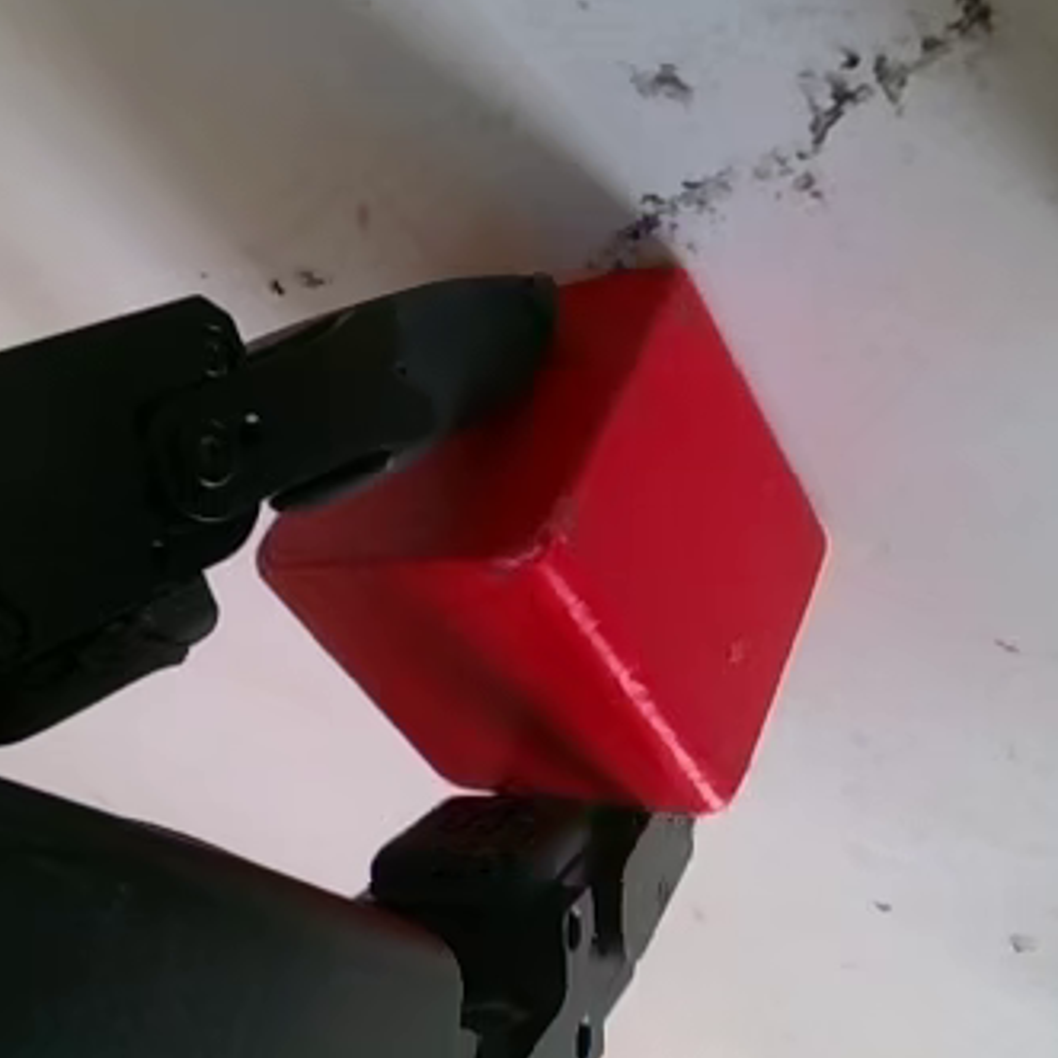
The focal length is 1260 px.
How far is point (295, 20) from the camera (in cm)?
14.8
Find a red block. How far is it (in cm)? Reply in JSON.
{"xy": [567, 602], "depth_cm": 12.6}
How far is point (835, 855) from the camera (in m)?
0.242
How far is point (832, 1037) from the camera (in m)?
0.315
